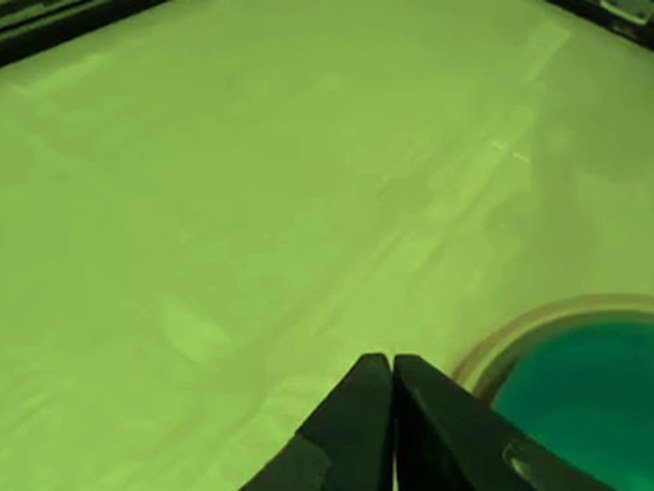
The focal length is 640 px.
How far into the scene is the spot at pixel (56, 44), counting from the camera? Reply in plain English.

The spot at pixel (56, 44) sits about 478 millimetres away.

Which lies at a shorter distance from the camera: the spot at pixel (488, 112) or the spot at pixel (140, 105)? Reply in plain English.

The nearer one is the spot at pixel (140, 105).

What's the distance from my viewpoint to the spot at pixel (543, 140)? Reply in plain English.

About 511 millimetres.

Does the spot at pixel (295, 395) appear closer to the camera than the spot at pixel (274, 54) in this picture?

yes

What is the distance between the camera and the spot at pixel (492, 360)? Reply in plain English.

Looks like 222 millimetres.

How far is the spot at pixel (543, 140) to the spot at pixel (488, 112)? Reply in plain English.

Around 49 millimetres.

